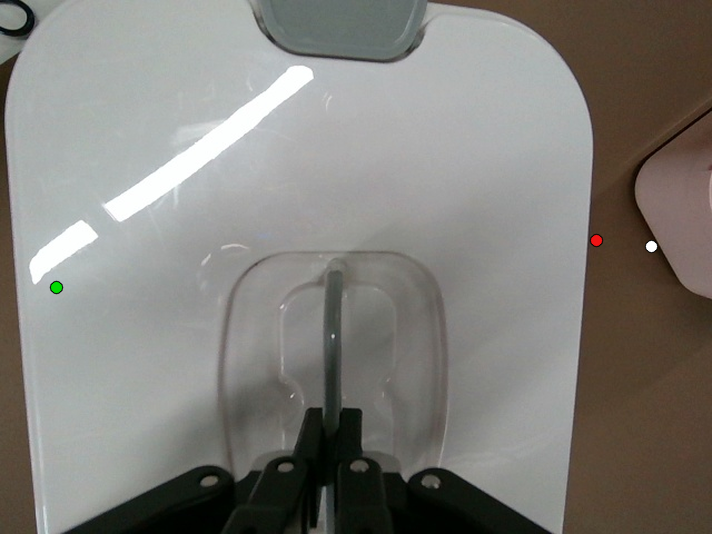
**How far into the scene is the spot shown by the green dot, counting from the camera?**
6.0 in

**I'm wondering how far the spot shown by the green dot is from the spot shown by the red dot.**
20.6 in

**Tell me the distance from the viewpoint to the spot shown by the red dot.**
19.8 in

